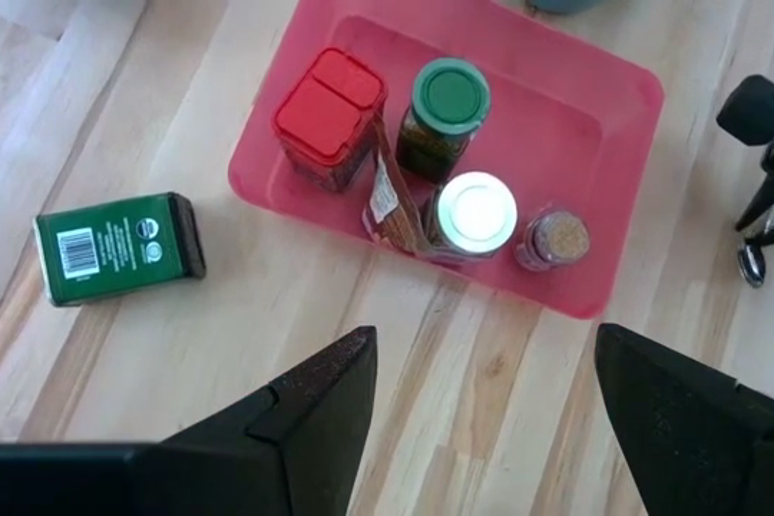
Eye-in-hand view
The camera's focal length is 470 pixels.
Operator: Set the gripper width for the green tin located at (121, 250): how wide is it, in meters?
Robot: 0.057 meters.
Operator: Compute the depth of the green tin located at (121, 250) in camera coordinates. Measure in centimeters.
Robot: 28.8 centimeters.
